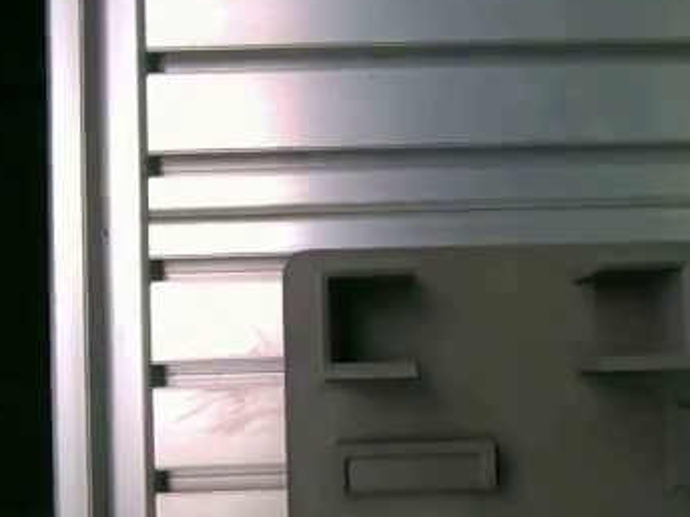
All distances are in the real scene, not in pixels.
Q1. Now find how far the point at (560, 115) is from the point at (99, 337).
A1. approx 19.5 centimeters

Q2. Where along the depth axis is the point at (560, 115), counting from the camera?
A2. I'd say 30.6 centimeters.

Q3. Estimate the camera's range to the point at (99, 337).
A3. It's 30.5 centimeters away.

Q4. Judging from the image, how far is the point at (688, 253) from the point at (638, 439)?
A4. Roughly 7.3 centimeters.

